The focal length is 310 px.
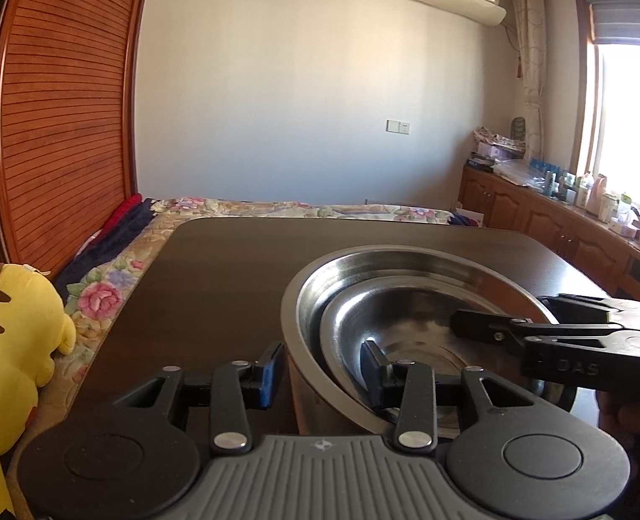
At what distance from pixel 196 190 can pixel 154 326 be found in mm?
2033

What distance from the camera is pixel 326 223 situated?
1.589ft

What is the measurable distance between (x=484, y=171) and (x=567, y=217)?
0.876 metres

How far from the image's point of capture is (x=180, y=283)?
0.991 feet

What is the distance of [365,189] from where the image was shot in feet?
7.211

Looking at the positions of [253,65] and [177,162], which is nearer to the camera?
[253,65]

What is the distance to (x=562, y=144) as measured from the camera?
1505 mm

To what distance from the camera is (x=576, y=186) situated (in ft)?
4.467

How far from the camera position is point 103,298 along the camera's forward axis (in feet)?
1.929

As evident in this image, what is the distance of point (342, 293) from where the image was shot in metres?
0.194

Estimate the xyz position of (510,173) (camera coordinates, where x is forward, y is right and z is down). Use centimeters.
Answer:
(164.6, 119.1, -56.2)

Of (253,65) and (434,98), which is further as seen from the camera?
(434,98)

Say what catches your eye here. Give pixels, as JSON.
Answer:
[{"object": "plush toy", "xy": [15, 346]}]

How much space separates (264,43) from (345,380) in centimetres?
217.3

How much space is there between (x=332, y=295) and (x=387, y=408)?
10.1 centimetres

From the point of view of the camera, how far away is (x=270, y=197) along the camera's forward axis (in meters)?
2.145

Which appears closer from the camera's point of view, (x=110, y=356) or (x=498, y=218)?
(x=110, y=356)

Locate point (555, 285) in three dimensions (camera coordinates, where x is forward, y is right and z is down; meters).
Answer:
(0.367, 0.348, 0.033)
